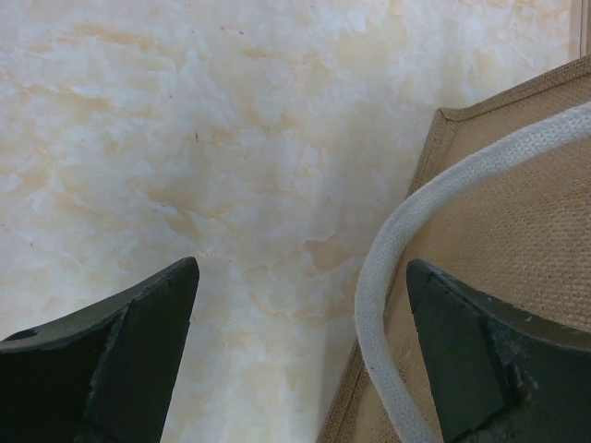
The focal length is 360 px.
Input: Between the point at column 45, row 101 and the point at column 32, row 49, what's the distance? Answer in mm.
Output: 35 millimetres.
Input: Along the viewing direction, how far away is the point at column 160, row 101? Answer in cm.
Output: 25.9 centimetres.
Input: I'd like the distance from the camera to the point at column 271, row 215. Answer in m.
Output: 0.280 metres.
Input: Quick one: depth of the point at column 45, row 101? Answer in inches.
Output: 9.3 inches.
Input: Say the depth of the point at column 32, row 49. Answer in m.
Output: 0.236 metres.
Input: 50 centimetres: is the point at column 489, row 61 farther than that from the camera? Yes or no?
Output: No.
